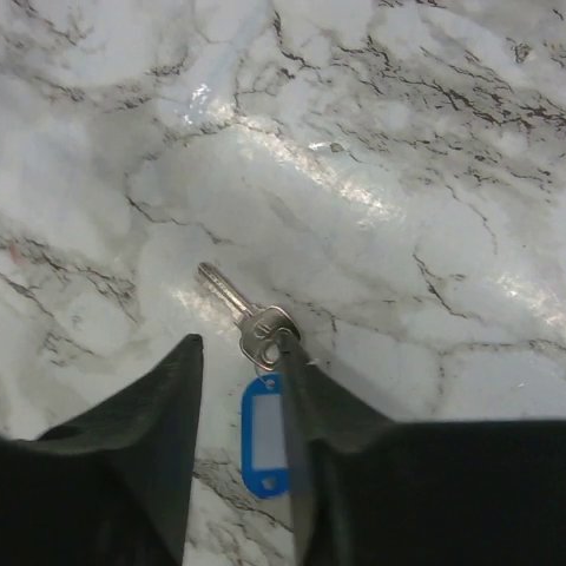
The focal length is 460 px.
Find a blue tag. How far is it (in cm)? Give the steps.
Pixel: (262, 435)
Endpoints: (257, 378), (267, 498)
Apparent size = sqrt((267 - 257)^2 + (498 - 378)^2) = 120 px
Actual size ≈ 4.6 cm
Depth = focal length * actual size / apparent size = 460 * 4.6 / 120 = 17.6 cm
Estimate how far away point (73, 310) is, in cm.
21.5
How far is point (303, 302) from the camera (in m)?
0.182
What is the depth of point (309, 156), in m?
0.182
